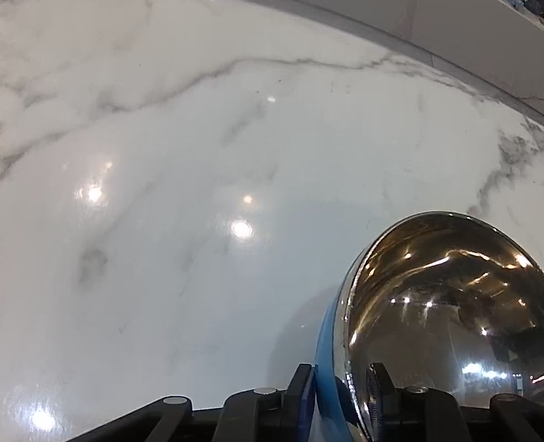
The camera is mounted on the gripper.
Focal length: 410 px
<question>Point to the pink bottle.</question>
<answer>pink bottle not found</answer>
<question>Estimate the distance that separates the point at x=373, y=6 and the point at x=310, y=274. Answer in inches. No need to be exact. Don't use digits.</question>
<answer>forty-eight inches</answer>
